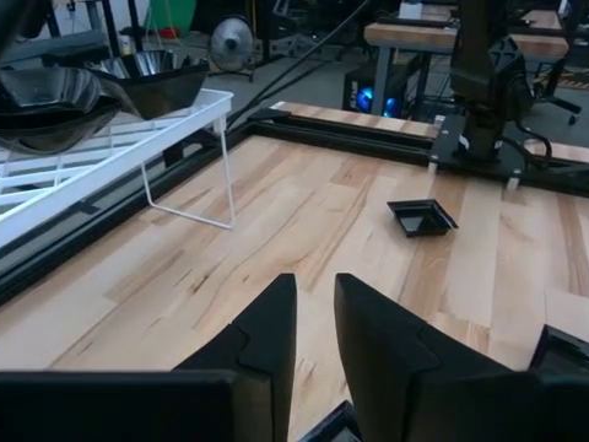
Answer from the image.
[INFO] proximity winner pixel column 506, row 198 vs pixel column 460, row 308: pixel column 460, row 308
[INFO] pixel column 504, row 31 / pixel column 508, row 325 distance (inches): 14
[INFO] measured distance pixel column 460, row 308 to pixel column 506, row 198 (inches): 9
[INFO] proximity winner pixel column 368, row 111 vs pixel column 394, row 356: pixel column 394, row 356
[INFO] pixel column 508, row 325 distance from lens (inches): 14
